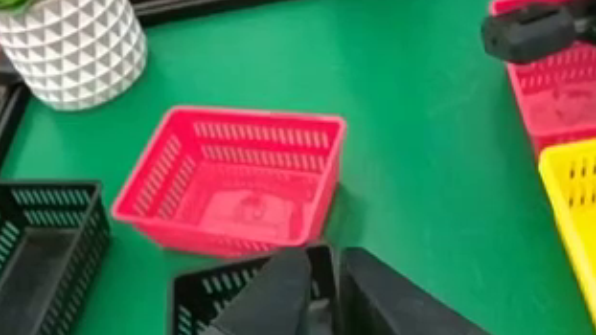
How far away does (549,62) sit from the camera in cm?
51.5

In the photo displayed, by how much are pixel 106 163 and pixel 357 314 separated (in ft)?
1.698

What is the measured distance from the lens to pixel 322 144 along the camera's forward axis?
1.546ft

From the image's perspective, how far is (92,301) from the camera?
47.6cm

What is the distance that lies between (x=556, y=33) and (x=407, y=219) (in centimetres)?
18.1

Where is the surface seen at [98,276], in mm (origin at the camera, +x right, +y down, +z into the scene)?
(-160, 87, 490)

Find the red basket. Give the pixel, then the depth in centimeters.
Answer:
[558,106], 49.5 centimeters

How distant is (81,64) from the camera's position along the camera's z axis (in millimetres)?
588

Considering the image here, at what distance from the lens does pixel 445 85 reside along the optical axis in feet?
1.771

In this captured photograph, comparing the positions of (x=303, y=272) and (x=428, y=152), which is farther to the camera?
(x=428, y=152)

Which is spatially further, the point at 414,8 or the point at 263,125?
the point at 414,8

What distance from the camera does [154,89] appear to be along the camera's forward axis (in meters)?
0.629

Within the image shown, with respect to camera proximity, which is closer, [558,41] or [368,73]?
[558,41]

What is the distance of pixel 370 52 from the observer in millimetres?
591

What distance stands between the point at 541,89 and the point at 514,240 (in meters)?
0.147

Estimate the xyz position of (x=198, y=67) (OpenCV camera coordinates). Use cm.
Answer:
(-10.3, -10.3, 63.6)

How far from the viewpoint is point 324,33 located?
625mm

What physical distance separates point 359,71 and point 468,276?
0.762 ft
